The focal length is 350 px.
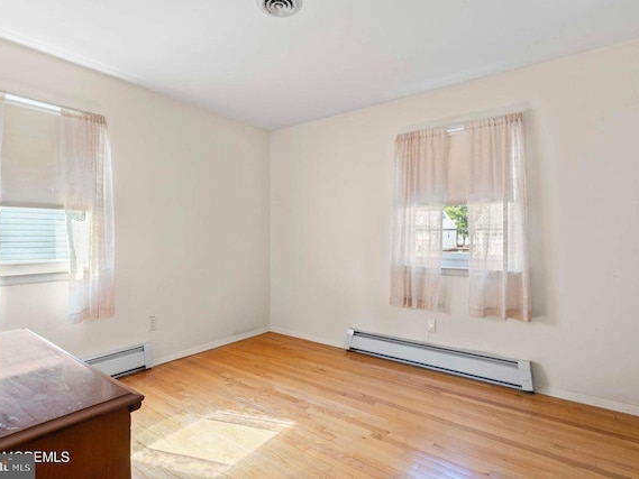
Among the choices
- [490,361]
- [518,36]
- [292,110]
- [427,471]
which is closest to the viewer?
[427,471]

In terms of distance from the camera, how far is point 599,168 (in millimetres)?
2479

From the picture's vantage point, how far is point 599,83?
2.49 meters

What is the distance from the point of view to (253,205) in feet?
13.7

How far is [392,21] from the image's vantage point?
217 centimetres

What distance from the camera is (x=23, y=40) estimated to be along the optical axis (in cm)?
235

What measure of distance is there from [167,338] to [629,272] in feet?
12.3

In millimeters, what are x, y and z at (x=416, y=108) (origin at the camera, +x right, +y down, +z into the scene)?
(909, -1239, 3296)

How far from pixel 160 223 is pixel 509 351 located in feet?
10.6

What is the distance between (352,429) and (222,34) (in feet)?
8.73

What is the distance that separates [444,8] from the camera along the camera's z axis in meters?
2.05

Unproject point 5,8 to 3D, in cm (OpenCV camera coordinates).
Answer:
(-184, -135, 203)

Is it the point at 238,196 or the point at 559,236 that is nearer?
the point at 559,236

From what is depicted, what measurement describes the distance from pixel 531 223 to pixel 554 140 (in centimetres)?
64

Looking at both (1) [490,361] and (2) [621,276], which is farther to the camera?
(1) [490,361]

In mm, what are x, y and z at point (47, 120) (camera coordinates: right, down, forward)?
(-1978, -867, 2522)

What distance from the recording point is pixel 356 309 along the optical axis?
3.68 m

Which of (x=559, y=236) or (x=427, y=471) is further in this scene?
(x=559, y=236)

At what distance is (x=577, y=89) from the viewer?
2.56m

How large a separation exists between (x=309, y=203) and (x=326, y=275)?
853 millimetres

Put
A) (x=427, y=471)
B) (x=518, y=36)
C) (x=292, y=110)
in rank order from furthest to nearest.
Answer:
(x=292, y=110) > (x=518, y=36) > (x=427, y=471)

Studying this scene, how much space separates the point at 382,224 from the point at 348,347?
1305 mm

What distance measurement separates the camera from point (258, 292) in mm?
4264
